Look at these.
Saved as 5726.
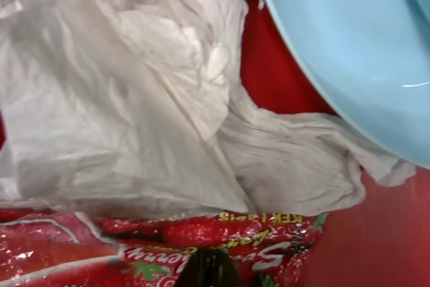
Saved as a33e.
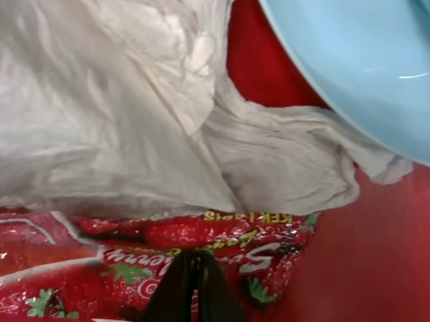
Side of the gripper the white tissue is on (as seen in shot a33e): left
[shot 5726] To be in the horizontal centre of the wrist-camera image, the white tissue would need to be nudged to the right.
